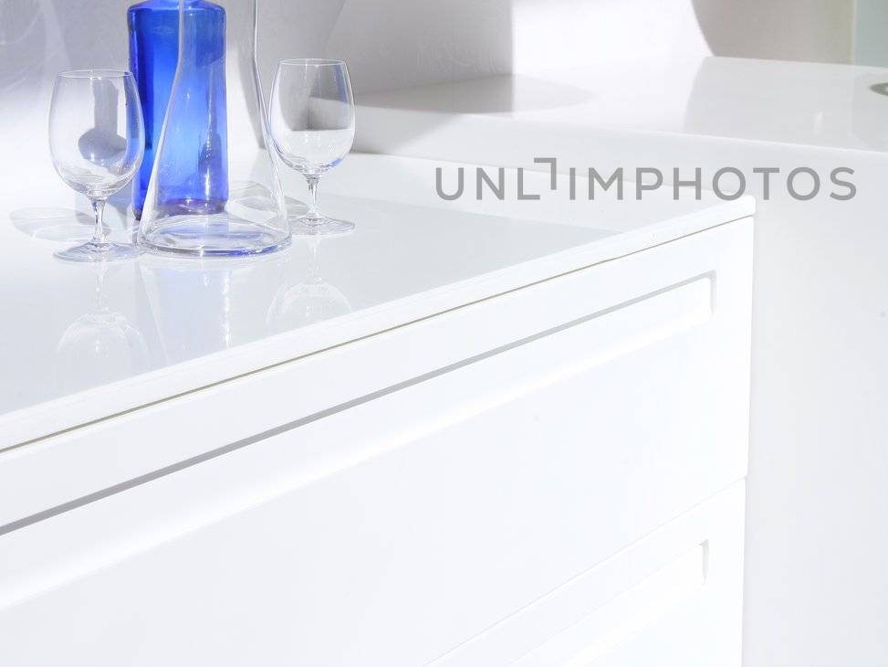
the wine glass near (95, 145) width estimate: 0.08 m
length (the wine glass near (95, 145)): 0.16 m
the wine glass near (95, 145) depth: 1.76 m
